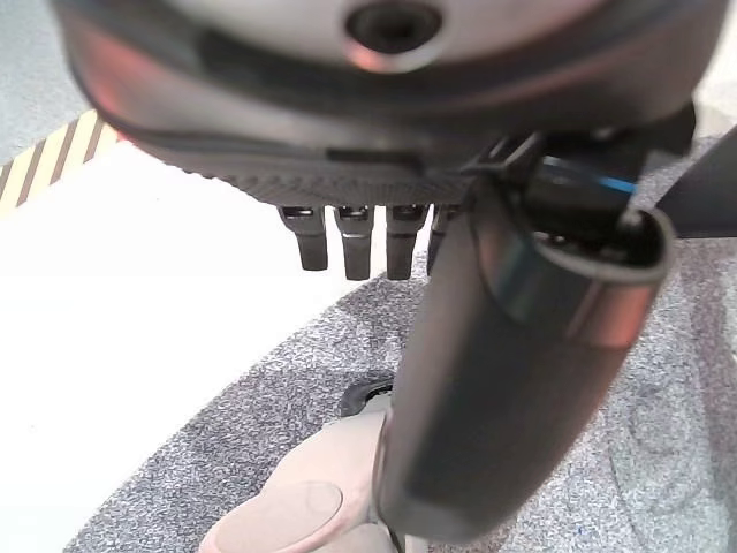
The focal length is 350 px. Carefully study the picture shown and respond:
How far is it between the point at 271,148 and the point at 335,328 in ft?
1.434

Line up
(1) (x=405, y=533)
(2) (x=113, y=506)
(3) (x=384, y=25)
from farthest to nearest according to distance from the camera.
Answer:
(2) (x=113, y=506), (1) (x=405, y=533), (3) (x=384, y=25)

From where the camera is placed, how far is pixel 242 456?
0.459m

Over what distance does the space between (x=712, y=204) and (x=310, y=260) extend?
49.8cm

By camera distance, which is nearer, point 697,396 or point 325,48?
point 325,48

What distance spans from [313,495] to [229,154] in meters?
0.172

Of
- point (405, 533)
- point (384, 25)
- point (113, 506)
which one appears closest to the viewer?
point (384, 25)

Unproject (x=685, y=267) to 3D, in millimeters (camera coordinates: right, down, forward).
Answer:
(444, -33, 501)

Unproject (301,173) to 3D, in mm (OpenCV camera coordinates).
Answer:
(-15, -22, 65)

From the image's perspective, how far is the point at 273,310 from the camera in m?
0.487

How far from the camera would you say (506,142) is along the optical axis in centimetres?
5.3

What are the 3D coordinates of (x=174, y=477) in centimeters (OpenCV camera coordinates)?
(-27.2, 24.5, 45.4)

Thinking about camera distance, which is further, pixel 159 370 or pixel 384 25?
pixel 159 370

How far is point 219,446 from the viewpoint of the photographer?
0.460 m

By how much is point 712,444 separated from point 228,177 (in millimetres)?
672

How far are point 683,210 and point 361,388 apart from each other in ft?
1.585

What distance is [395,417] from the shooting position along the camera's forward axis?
69 millimetres

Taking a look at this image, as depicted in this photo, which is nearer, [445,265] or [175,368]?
[445,265]

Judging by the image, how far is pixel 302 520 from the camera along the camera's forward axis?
0.160 m

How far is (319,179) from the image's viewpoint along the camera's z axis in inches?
2.66

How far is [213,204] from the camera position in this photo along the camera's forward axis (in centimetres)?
50.8

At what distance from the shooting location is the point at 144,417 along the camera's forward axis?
1.524 feet

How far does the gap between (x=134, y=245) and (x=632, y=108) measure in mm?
599
